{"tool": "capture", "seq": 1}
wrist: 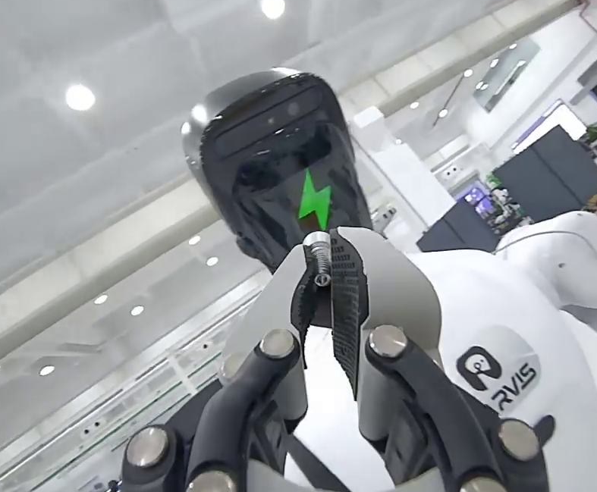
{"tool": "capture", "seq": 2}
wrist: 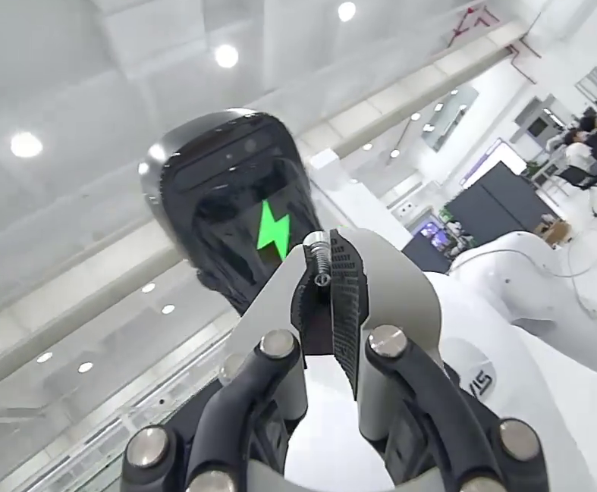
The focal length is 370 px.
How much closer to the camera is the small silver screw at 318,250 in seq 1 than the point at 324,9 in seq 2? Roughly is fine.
13 feet.

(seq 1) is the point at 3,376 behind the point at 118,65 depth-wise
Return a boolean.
True

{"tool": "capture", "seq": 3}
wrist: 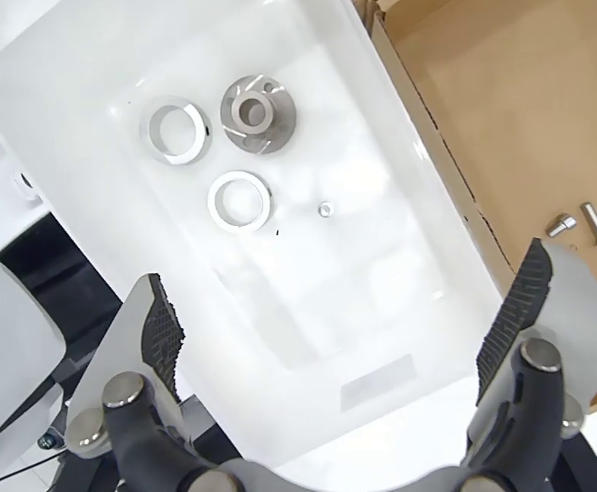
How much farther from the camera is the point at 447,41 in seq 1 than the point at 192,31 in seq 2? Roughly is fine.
6 feet.

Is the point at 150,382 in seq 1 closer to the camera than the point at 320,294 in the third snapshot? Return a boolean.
False

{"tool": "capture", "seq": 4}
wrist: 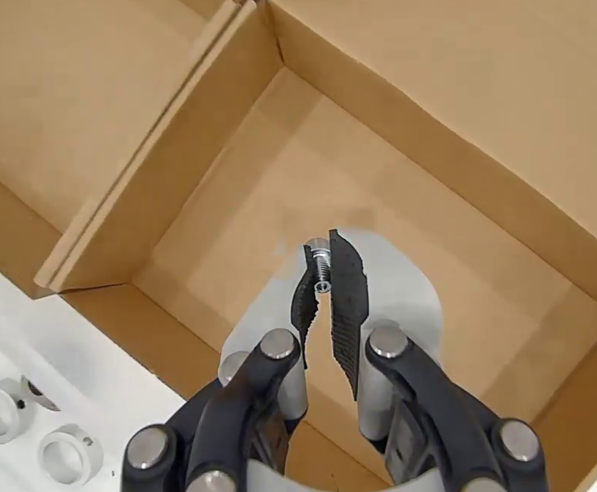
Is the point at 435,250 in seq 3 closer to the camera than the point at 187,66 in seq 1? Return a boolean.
True

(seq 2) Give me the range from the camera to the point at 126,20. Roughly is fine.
Approximately 10 feet.

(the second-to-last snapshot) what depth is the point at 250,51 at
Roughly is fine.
Approximately 1 foot.

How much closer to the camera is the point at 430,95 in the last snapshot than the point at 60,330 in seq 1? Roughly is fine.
16 feet.

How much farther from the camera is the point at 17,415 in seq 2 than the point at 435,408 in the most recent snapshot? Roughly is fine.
16 feet.

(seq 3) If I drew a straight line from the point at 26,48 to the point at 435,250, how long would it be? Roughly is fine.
Approximately 1 foot.

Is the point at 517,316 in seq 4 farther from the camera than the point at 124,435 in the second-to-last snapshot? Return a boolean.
True

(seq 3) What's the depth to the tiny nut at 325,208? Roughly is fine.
Approximately 1 foot.

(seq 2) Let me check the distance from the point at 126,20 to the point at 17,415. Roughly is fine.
Approximately 17 feet.

